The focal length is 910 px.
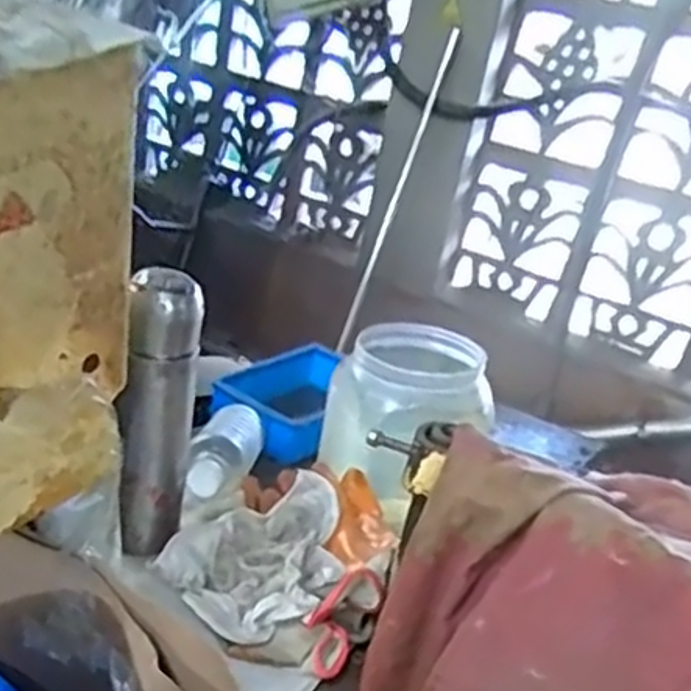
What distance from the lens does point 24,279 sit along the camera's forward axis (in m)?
0.513

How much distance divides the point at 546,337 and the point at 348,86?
93.6 centimetres

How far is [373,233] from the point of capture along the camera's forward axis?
2.637m

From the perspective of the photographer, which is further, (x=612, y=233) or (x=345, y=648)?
(x=612, y=233)

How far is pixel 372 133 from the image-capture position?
289.3 centimetres

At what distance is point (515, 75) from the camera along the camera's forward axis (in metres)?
2.584

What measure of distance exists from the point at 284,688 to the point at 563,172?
2.147 m

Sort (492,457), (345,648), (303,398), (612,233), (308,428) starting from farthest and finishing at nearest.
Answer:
(612,233)
(303,398)
(308,428)
(345,648)
(492,457)

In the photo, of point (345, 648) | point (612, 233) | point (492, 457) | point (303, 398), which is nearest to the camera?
point (492, 457)

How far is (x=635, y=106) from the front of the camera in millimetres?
2475

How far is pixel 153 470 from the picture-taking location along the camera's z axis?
0.743 meters

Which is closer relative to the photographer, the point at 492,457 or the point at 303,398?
the point at 492,457

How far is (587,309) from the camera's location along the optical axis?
2.599 metres

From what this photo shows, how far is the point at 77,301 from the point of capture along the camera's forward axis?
1.810ft

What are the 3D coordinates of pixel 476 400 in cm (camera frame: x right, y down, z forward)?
(11.8, 5.6, 88.0)

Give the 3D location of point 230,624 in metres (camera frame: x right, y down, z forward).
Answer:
(-0.086, 0.209, 0.654)

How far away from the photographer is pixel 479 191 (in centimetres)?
264.6

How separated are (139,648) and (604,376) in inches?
84.54

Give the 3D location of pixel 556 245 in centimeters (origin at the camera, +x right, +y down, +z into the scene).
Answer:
(53.4, -23.7, 260.9)

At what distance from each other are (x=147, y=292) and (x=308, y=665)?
306mm

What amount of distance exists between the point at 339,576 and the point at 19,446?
26.6 cm

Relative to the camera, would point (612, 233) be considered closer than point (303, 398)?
No

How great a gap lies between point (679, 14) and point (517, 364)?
0.877m
